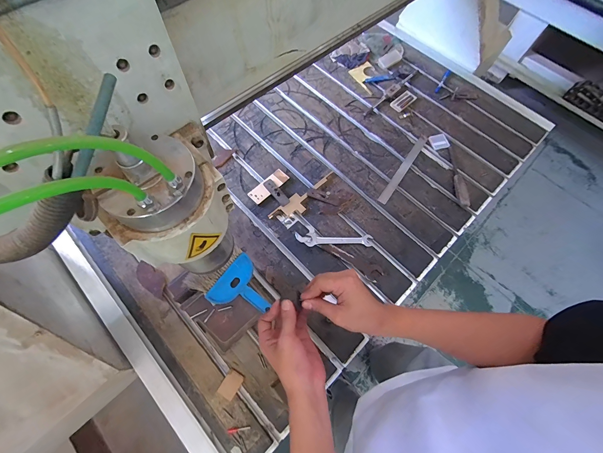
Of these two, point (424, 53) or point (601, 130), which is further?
point (601, 130)

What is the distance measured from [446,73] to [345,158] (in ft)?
1.922

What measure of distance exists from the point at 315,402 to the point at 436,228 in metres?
0.637

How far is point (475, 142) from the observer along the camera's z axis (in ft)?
3.082

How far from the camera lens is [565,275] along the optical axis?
5.125ft

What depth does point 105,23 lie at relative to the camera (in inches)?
8.64

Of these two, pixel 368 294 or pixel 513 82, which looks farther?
pixel 513 82

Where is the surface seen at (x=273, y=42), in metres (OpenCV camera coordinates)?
(-0.051, -0.340, 0.501)

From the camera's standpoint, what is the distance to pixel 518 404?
0.264 meters

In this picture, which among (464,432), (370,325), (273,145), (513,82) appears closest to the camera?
(464,432)

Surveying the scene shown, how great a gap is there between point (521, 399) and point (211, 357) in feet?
1.924

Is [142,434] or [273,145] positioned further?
[142,434]

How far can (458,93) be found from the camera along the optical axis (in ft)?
3.326

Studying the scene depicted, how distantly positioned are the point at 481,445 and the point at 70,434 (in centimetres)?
144.6

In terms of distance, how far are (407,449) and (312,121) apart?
0.888 m

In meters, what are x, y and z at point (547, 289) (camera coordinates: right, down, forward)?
(1.404, 0.357, 1.543)

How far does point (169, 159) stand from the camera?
27.8 centimetres

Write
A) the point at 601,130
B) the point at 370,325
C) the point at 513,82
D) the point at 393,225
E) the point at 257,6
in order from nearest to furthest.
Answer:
1. the point at 370,325
2. the point at 257,6
3. the point at 393,225
4. the point at 601,130
5. the point at 513,82

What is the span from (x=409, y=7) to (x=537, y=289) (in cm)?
160.4

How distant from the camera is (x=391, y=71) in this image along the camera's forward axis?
105.9 cm

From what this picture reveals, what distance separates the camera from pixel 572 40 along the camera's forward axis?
1.705 metres

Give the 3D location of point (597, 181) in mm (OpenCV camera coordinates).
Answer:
(1949, -294, 1781)

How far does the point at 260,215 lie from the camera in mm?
794
